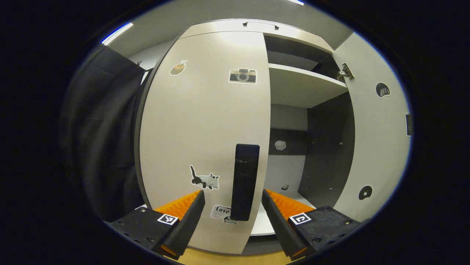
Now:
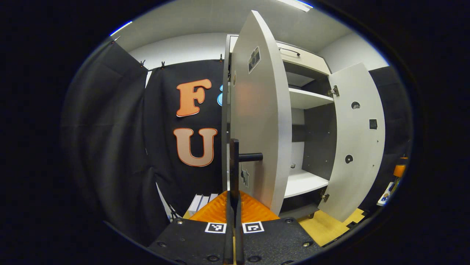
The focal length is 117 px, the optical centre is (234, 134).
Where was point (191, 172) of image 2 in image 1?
hidden
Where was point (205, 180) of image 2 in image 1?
hidden
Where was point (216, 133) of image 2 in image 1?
hidden
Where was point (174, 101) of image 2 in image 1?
hidden
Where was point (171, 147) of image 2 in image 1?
hidden
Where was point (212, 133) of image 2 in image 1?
hidden
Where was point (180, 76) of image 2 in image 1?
hidden
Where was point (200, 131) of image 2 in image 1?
hidden
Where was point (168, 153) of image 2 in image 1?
hidden
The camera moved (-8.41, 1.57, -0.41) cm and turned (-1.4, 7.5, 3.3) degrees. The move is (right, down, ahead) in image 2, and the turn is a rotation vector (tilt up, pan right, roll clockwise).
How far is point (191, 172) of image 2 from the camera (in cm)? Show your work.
In image 1: hidden, so can't triangulate
Depth by eye ≈ 30.1 cm
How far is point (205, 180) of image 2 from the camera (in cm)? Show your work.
In image 1: hidden, so can't triangulate
Depth by eye ≈ 30.6 cm
